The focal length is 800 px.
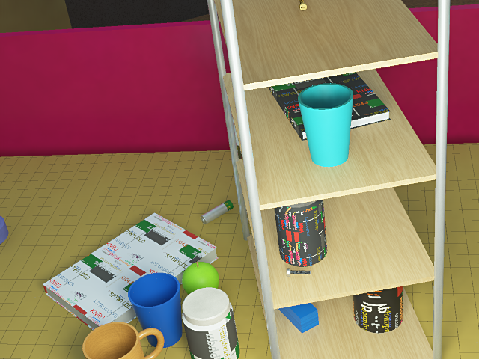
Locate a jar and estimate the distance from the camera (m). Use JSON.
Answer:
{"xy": [210, 324], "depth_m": 1.109}

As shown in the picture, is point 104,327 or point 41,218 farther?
point 41,218

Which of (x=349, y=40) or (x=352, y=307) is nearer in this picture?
(x=349, y=40)

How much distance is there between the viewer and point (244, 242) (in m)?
1.408

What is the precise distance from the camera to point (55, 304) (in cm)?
133.2

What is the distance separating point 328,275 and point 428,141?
0.725m

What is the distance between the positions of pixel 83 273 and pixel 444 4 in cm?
79.1

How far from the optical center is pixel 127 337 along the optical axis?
1.165 metres

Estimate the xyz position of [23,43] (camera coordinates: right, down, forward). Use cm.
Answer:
(-45.9, -29.1, 169.6)

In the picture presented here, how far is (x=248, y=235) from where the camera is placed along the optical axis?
4.620 ft

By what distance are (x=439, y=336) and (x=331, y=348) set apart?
162 mm

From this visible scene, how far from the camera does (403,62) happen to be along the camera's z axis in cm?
85.8

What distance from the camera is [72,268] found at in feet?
4.491

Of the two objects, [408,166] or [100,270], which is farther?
[100,270]

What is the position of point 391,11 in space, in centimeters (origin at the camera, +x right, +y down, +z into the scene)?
(18.2, -20.2, 96.0)

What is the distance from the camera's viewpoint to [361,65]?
85.3 cm

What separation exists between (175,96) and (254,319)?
640mm

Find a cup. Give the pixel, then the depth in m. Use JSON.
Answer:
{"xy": [162, 314], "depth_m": 1.169}

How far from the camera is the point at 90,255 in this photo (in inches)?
54.80
